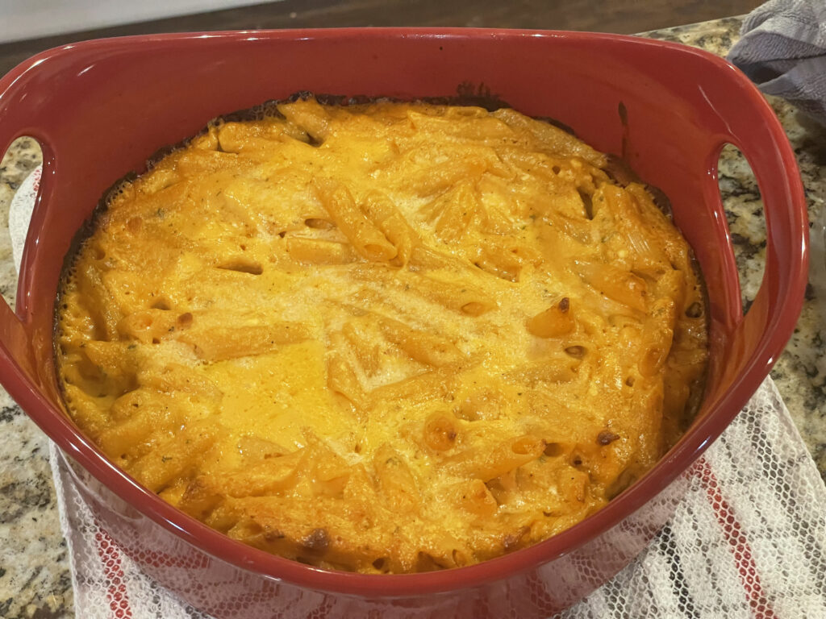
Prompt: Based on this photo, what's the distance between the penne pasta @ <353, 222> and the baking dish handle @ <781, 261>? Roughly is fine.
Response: The distance is about 0.17 metres.

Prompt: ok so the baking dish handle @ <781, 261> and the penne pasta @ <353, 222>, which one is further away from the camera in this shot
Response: I'd go with the penne pasta.

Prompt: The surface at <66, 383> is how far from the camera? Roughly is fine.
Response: Somewhere near 0.43 metres.

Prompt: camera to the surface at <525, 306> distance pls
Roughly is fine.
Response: The depth is 0.44 metres.

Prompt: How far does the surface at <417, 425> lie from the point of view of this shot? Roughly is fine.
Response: Its depth is about 0.41 metres.

